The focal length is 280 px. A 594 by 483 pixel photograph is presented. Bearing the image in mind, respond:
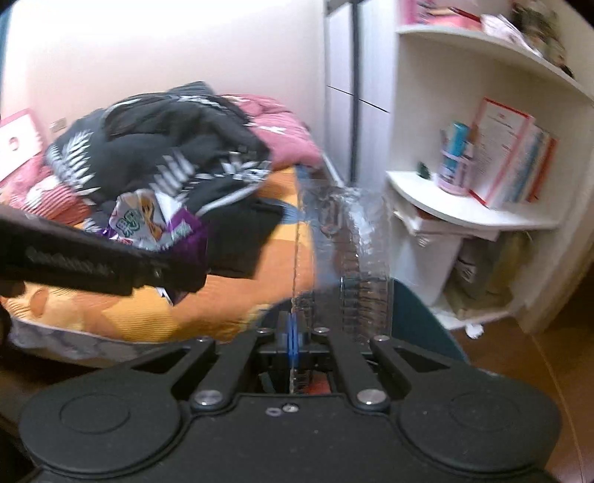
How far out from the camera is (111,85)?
1.308m

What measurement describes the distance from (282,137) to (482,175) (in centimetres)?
60.1

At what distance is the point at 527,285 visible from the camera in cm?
71.5

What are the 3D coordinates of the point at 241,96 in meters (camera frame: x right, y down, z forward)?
(-0.290, -0.889, 1.367)

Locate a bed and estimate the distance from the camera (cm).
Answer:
(208, 312), 43.7 cm

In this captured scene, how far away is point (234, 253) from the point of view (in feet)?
1.585

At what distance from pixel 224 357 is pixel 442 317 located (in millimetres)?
947

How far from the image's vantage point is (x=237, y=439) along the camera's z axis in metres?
0.044

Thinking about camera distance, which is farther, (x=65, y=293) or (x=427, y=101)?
(x=427, y=101)

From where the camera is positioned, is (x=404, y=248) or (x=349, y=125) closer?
(x=404, y=248)

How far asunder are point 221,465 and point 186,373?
3.4 centimetres

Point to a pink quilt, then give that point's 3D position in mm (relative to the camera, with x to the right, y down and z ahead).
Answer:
(282, 126), at (-41, -512, 1036)

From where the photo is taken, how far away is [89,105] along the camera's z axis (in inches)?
53.23

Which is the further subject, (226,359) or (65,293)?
(65,293)

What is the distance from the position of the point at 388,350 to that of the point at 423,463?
1.84 inches

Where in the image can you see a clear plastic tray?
(353, 253)

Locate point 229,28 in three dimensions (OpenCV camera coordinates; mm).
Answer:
(-379, -1359, 1226)

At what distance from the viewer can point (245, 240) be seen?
50.1cm

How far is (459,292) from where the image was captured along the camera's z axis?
2.698 ft

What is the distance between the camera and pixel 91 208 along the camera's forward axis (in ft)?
2.017
